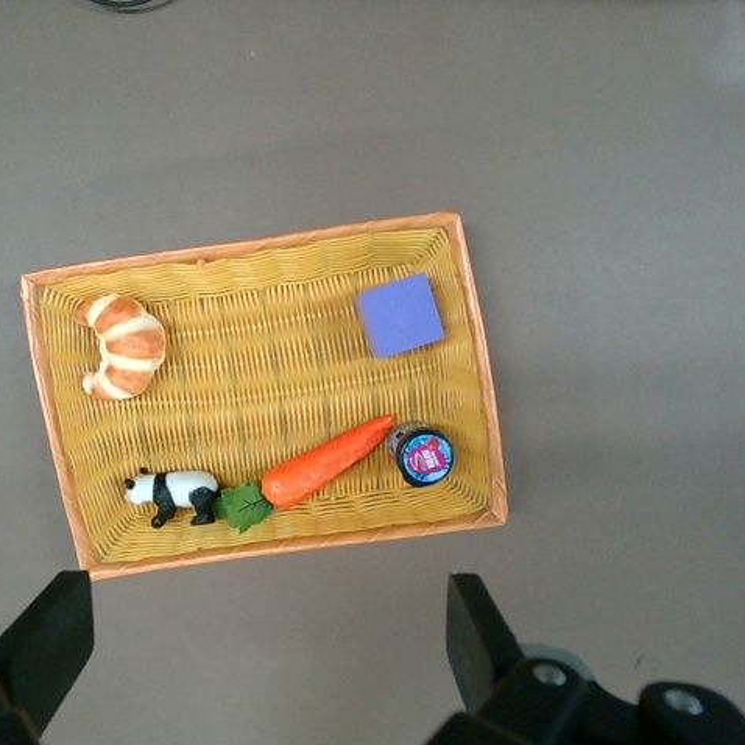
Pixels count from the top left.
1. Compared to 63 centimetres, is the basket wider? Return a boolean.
False
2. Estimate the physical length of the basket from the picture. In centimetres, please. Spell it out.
Forty centimetres
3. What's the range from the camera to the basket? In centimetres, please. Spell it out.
Sixty centimetres
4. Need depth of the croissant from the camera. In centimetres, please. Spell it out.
Fifty-five centimetres
